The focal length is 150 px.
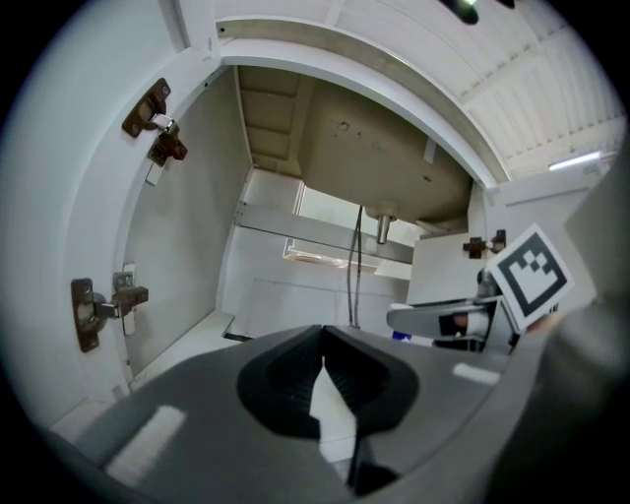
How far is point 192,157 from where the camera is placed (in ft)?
0.55

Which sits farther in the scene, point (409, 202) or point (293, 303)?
point (293, 303)

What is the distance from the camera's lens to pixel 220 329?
0.994 feet

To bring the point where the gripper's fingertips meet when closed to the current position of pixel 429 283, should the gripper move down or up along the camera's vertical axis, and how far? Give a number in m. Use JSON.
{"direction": "down", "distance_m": 0.034}

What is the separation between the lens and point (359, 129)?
7.87 inches

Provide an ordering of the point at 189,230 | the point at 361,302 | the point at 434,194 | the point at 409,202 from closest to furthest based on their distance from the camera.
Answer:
the point at 189,230 → the point at 434,194 → the point at 409,202 → the point at 361,302

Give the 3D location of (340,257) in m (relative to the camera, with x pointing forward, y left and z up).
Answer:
(0.601, -0.092, -0.022)

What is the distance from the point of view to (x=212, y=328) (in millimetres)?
293

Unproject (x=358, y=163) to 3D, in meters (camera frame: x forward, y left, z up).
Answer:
(0.277, -0.086, 0.184)

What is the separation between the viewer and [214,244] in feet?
1.12

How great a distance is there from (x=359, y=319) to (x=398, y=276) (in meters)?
0.28

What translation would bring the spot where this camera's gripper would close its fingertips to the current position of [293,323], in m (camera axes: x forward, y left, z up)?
(0.424, 0.099, -0.222)

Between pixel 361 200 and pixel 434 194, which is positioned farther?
pixel 361 200

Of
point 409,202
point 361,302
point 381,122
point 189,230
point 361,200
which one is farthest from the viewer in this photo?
point 361,302

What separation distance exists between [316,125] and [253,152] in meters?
0.29

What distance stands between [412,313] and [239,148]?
49.9 centimetres

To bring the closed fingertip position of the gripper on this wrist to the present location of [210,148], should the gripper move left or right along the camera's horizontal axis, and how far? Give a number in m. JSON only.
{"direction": "left", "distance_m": 0.205}

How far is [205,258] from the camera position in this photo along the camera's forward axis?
0.30 meters

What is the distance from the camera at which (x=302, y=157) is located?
1.156ft

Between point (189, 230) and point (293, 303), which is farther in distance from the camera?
point (293, 303)

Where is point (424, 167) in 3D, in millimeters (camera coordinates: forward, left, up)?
(239, -218, 171)

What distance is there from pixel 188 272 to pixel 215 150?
24.7cm

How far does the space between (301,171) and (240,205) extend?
0.784 ft

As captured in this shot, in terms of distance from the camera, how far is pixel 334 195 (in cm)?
43.3

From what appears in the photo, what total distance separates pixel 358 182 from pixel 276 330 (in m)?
0.57

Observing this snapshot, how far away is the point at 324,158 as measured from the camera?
0.29m

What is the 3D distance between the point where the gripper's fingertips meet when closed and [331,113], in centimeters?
28.7
